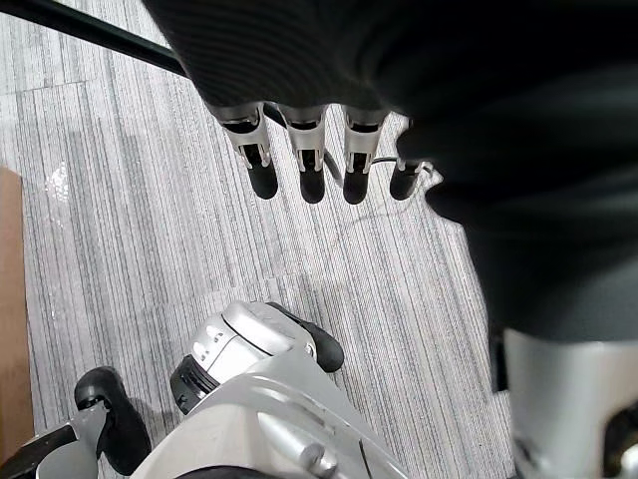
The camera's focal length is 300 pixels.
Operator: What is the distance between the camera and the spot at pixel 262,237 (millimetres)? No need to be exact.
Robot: It's roughly 570 millimeters from the lens.
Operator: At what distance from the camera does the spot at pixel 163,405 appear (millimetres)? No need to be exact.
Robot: Approximately 505 millimeters.
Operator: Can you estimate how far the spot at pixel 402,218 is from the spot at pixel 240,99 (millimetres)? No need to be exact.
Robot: Looks like 559 millimeters.
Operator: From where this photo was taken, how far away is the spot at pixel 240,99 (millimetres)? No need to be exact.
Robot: I'd estimate 84 millimeters.
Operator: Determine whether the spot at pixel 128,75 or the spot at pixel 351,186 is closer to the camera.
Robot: Pretty sure it's the spot at pixel 351,186.
